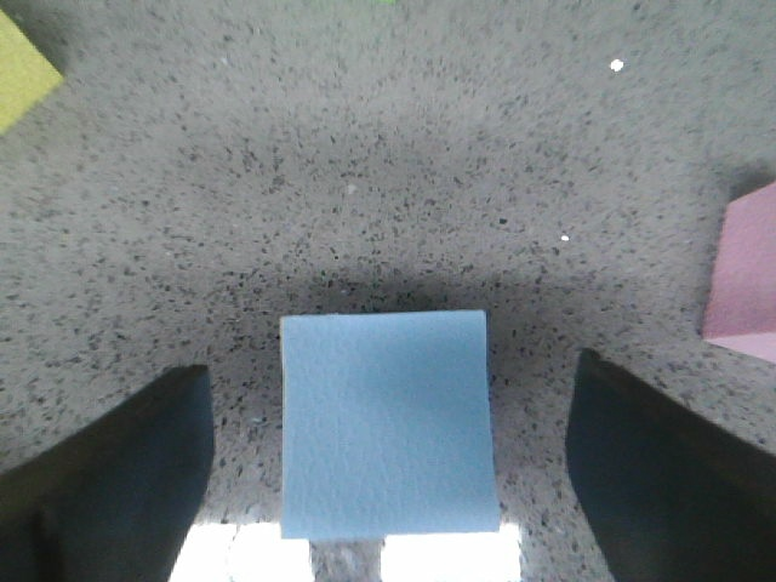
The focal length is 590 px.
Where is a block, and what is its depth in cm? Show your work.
Position in the image: (389, 441)
Edge pixels: (384, 314), (390, 533)
Apparent size = sqrt((390 - 384)^2 + (533 - 314)^2) = 219 px
Physical size: about 5.9 cm
Depth = focal length * physical size / apparent size = 590 * 5.9 / 219 = 15.9 cm
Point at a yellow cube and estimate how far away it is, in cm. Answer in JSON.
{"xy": [28, 75], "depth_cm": 22.7}
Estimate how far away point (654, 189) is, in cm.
24.9
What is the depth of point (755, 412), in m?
0.233
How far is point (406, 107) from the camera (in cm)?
25.1
